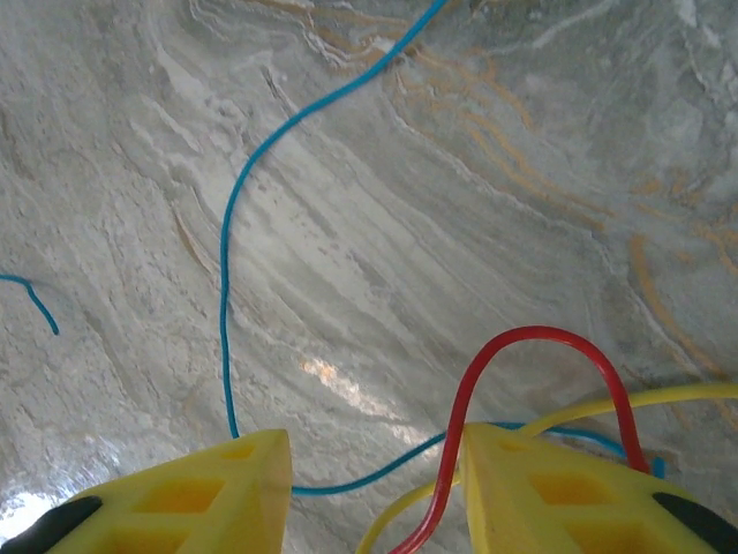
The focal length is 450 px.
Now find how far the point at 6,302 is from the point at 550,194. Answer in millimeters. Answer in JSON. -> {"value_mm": 217}
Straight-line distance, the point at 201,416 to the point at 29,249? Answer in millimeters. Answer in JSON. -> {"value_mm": 105}
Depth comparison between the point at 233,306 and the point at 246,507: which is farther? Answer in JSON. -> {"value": "point at 233,306"}
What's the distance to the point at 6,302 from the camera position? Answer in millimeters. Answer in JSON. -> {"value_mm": 190}
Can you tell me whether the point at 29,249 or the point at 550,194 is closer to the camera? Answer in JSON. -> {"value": "point at 550,194"}
